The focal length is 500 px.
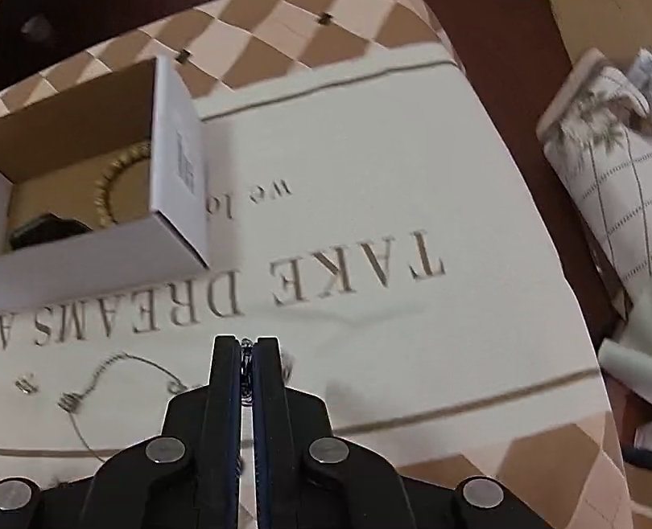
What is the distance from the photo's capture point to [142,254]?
26.0 cm

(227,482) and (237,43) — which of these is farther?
(237,43)

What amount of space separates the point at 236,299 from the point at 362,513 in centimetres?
22.2

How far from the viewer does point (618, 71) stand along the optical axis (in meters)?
0.548

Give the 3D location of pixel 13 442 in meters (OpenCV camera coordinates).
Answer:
(-0.197, 0.122, 0.262)

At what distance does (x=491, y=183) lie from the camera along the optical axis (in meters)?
0.286

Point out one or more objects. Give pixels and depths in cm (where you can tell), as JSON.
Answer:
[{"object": "table", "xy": [450, 321], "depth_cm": 25.8}, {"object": "thin chain necklace", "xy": [70, 403]}]

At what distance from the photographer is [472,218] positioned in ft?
0.915

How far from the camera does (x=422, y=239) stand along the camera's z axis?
279mm

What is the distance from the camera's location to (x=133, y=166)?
33.4cm

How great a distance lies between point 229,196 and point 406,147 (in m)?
0.117

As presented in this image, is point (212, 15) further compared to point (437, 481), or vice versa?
point (212, 15)

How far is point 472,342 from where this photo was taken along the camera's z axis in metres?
0.252

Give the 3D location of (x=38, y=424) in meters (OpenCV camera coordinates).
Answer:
(-0.178, 0.107, 0.266)

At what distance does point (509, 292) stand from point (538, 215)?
54 millimetres

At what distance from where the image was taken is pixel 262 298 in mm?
280

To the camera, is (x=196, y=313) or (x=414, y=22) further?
(x=414, y=22)

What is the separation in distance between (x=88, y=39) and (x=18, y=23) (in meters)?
0.444
